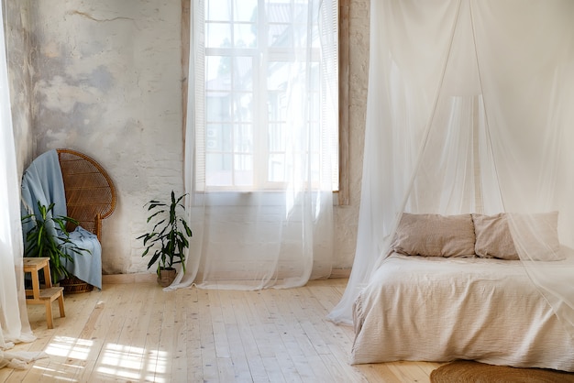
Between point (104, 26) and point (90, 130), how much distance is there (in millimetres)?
942

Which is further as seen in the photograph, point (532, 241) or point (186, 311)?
point (186, 311)

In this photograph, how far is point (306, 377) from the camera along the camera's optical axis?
3.62m

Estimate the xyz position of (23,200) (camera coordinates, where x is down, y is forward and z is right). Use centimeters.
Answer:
(7, 535, -215)

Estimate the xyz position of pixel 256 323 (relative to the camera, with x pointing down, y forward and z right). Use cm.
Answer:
(95, 471, -22)

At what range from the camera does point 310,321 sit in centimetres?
476

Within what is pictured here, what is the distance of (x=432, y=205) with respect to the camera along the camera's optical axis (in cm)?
470

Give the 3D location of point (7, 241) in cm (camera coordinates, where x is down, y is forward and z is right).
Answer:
(31, 414, -176)

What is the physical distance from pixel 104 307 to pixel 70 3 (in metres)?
2.71

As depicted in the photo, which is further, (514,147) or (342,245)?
(342,245)

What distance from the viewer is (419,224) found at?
184 inches

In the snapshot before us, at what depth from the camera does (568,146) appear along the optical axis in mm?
3506

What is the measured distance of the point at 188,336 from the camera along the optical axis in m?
4.39

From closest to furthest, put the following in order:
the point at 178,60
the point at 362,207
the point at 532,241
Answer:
the point at 532,241
the point at 362,207
the point at 178,60

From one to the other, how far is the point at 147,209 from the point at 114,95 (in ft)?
3.50

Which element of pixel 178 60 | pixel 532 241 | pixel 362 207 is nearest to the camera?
pixel 532 241

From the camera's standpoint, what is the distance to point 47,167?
5684 millimetres

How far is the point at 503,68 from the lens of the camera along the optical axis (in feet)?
12.3

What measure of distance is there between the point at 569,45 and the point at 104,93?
3946mm

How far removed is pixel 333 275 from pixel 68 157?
266 cm

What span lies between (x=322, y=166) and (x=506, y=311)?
262 centimetres

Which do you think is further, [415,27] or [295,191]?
[295,191]

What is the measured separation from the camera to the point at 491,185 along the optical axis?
4672 mm
